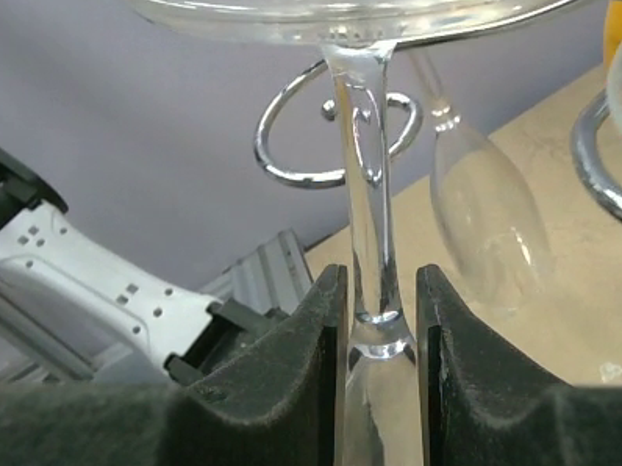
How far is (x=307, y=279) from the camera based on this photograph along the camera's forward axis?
68.0cm

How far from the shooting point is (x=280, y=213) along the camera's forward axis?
75.0 centimetres

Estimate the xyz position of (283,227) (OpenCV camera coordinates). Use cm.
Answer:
(-3.2, -0.7, 76.1)

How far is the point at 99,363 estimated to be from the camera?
77.5 centimetres

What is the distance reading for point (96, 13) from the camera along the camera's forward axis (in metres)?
0.606

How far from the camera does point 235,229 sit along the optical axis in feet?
2.467

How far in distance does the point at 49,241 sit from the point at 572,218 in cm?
43.9

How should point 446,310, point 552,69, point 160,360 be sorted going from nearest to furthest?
1. point 446,310
2. point 160,360
3. point 552,69

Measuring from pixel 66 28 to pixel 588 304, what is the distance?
1.766 ft

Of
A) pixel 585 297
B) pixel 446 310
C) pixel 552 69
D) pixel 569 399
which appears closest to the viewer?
pixel 569 399

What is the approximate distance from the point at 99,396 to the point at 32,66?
66.7 centimetres

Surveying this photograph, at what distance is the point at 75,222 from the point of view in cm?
71.2

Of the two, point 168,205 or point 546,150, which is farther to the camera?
point 168,205

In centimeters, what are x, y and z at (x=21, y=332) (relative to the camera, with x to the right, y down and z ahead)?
(-31.7, 10.9, 72.1)

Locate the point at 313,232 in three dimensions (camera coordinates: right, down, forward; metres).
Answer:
(0.004, -0.001, 0.765)

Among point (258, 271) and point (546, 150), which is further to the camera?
point (258, 271)

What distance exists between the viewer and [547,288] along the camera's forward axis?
0.497 m

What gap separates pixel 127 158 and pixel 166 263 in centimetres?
14.1

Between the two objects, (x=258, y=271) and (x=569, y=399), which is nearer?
(x=569, y=399)

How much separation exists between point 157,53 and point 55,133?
13.7 cm

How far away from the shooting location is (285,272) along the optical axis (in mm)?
706

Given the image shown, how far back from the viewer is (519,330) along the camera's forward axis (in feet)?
1.589

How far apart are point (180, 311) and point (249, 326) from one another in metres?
0.053
